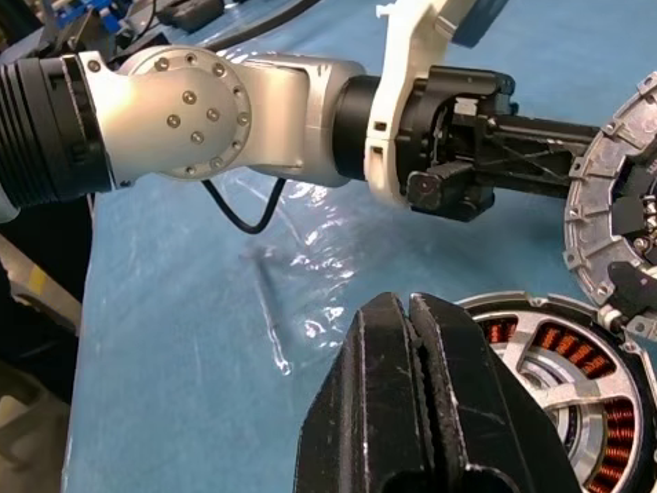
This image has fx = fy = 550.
(1) Tell me by how much the surface at 127,230 is farther from the camera than the surface at 550,146. Give it in metres.
Solution: 0.277
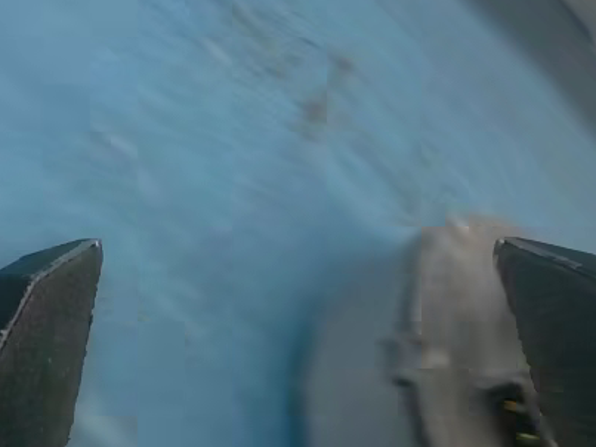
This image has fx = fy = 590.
(2) Tell me by how much the surface at 580,25 is farther from the camera than the surface at 370,117. Give it in metres.
Solution: 0.303
